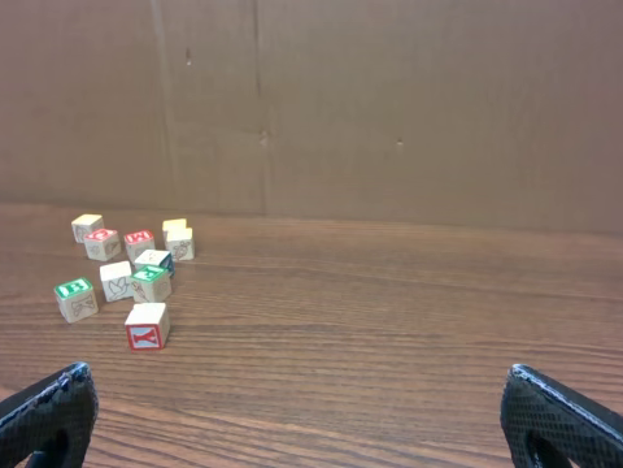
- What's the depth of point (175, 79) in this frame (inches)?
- 22.9 in.
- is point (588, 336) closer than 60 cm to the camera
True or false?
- true
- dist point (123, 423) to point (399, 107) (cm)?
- Estimated: 46.5 cm.
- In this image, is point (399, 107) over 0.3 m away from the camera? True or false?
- true
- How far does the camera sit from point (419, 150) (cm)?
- Its depth is about 56.9 cm.
